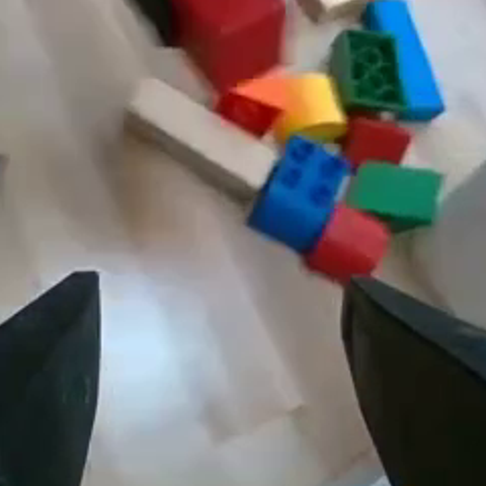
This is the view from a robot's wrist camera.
Q: With only leftward moves allowed in the camera's view, which of the green block located at x=391, y=193 or the red block located at x=229, y=11 should be moved to close the gap between them?
A: The green block.
Q: To approach the yellow block located at x=314, y=114 from the side facing the red block located at x=229, y=11, do I come in from the left or right, in the camera view?
A: Left.
Q: If depth keying removed only the more distant of the green block located at x=391, y=193 and the red block located at x=229, y=11, would the red block located at x=229, y=11 disappear from the picture?
A: No.
Q: With view-space z negative in front of the camera, would the red block located at x=229, y=11 or the green block located at x=391, y=193 have a z of greater magnitude? Answer the red block located at x=229, y=11 or the green block located at x=391, y=193.
A: The green block.
Q: Which way, right or left in the camera view, would the green block located at x=391, y=193 need to slide to close the horizontal gap with the yellow block located at x=314, y=114?
A: Left.
